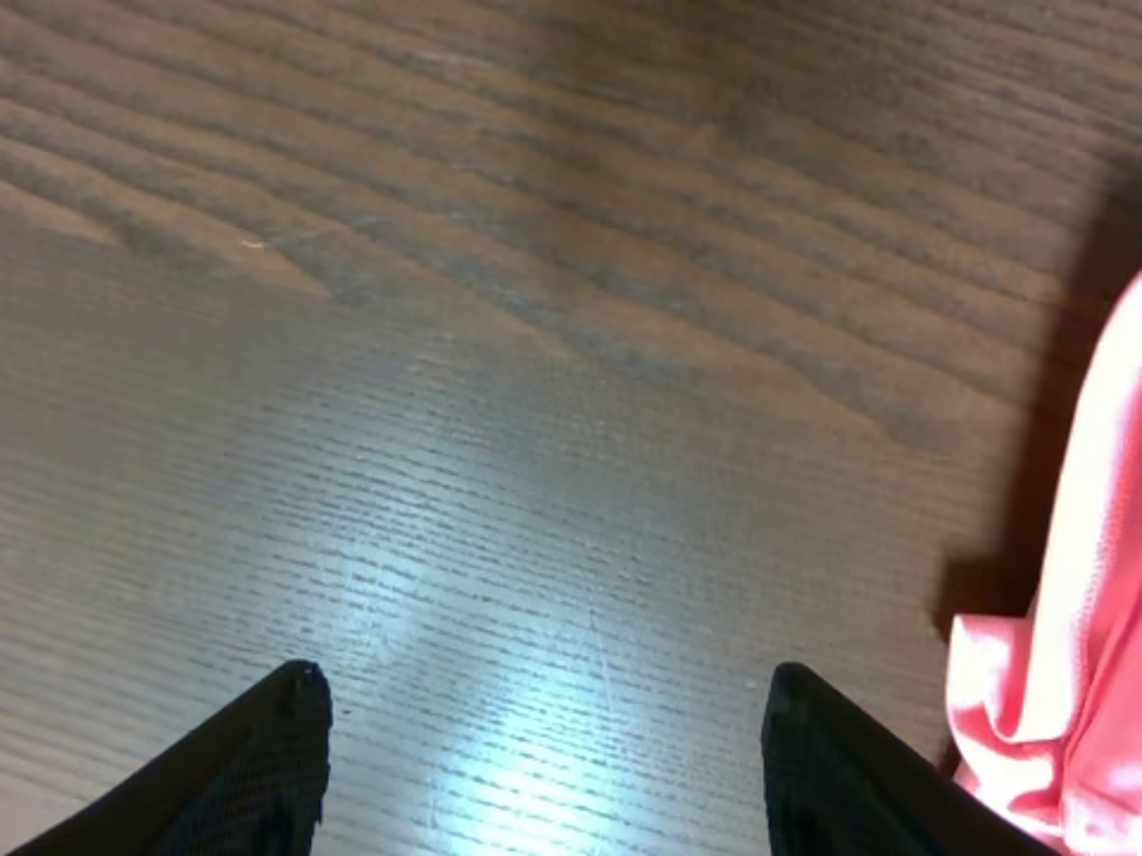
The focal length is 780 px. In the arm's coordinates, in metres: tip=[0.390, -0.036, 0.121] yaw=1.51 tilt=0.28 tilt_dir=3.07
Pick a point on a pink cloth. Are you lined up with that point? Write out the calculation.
Pink cloth: at (1117, 693)
Going straight down, the gripper lands at: (532, 469)
Offset right in the picture ≈ 0.142 m
Offset up in the picture ≈ -0.043 m
Picture right, in the arm's axes = (cos(yaw), sin(yaw)) = (cos(1.51), sin(1.51)) = (0.061, 0.998)
Picture up, in the arm's axes = (-sin(yaw), cos(yaw)) = (-0.998, 0.061)
Move = offset right × picture right + offset up × picture up = 0.142 × (0.061, 0.998) + (-0.043) × (-0.998, 0.061) = (0.052, 0.139) m
New position = tip + move = (0.390, -0.036) + (0.052, 0.139) = (0.442, 0.103) m
Distance to move = √(0.052² + 0.139²) = 0.148 m
Lined up (within 0.02 m)? 0.148 ≥ 0.02, so no
